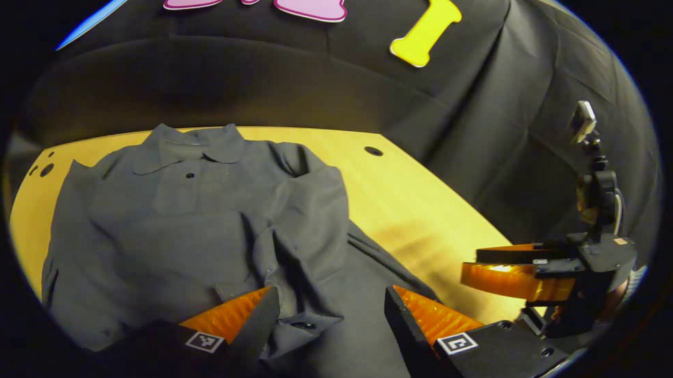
| the spot at pixel (150,256) distance to camera | 168 millimeters. |
| farther target (the spot at pixel (395,206), the spot at pixel (229,178)) | The spot at pixel (395,206). |
| distance camera to the spot at pixel (429,224) | 417 millimeters. |
| the spot at pixel (244,46) range from camera | 307 millimeters. |
| straight-line distance the spot at pixel (150,256) to the spot at pixel (397,206) | 422 millimeters. |
